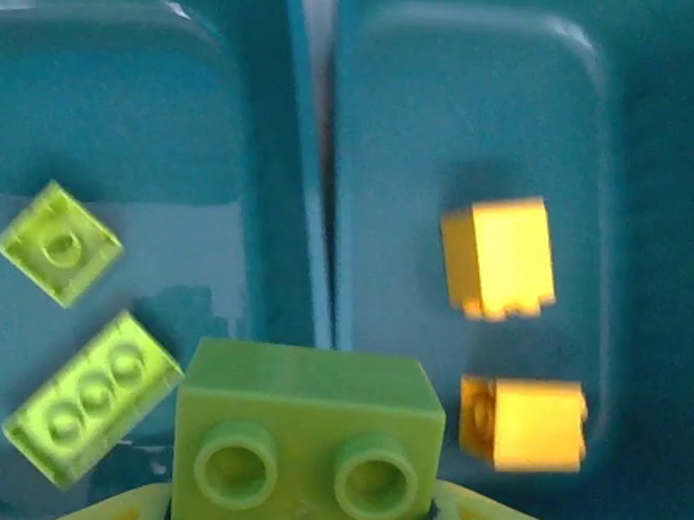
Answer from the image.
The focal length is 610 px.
Can you measure point (204, 400) to point (600, 257)? (in cm) Round it. -> That's roughly 27 centimeters.
Can you measure point (618, 169) to the green brick near (304, 484)? (in cm) Round it. -> That's roughly 27 centimeters.
Can you measure point (75, 356) to point (481, 506)? (in cm) Round it. -> That's roughly 20 centimeters.
Can you measure point (481, 325) to point (392, 340)? (in cm) Round it. -> That's roughly 4 centimeters.
Depth estimate for the green brick near (304, 484), please. (in cm) Round it. -> I'd say 7 centimeters.
Give me the depth of point (481, 506). (in cm) Round it. -> Around 8 centimeters.
